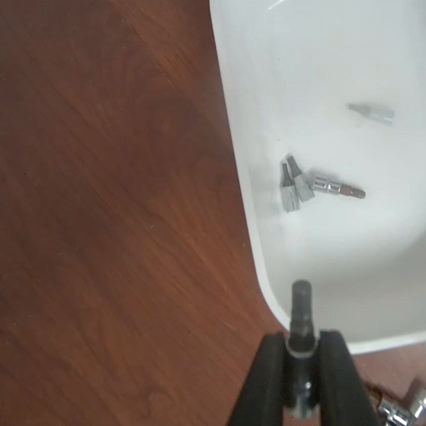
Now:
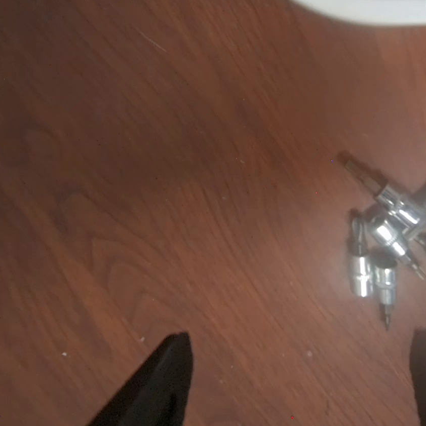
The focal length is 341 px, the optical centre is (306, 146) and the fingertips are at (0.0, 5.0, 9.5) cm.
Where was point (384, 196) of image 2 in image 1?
[383, 406]
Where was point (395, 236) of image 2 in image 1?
out of view
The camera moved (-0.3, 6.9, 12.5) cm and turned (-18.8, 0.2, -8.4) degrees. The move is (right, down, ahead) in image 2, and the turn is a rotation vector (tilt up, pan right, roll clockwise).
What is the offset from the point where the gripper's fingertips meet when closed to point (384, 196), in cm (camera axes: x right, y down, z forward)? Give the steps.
Same point in image 1: (383, 406)
Lens distortion: small, but non-square pixels can throw off triangulation
Depth by eye ≈ 15.7 cm
Right of the camera = (x − centre x) × depth ÷ focal length = (384 − 306) × 15.7 ÷ 341 = 3.6 cm
Down from the camera = (y − centre y) × depth ÷ focal length = (196 − 146) × 15.7 ÷ 341 = 2.3 cm
From the fingertips = (right, down, depth) − fingertips = (3.6, 2.3, 15.7) − (0.0, 5.0, 9.5) = (3.6, -2.7, 6.2) cm
Between the fingers? no
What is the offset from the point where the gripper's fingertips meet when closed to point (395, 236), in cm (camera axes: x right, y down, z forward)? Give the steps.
Same point in image 1: out of view, so can't triangulate
Depth by eye ≈ 15.6 cm
Right of the camera ≈ 4.1 cm
Down from the camera ≈ 3.9 cm
From the fingertips = (right, down, depth) − fingertips = (4.1, 3.9, 15.6) − (0.0, 5.0, 9.5) = (4.1, -1.1, 6.1) cm
Between the fingers? no
